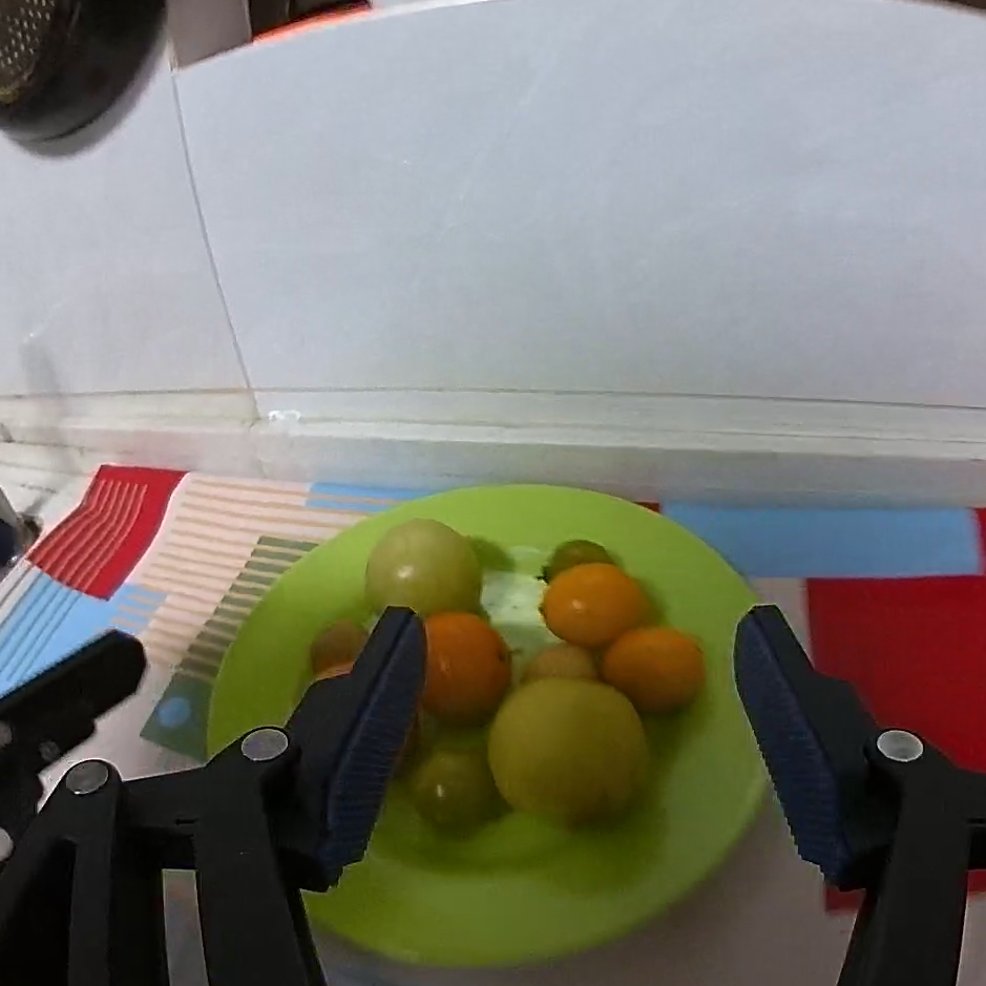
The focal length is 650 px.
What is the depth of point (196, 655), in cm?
25.3
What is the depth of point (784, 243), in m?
0.250
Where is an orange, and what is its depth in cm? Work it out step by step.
Location: (591, 604)
Endpoints: (550, 628), (634, 579)
Size in the image = sqrt((634 - 550)^2 + (628 - 579)^2) = 97 px
Physical size ≈ 3.6 cm
Depth = focal length * physical size / size in the image = 650 * 3.6 / 97 = 24.1 cm
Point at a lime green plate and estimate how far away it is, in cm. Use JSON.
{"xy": [527, 888], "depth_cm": 16.3}
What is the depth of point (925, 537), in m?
0.273
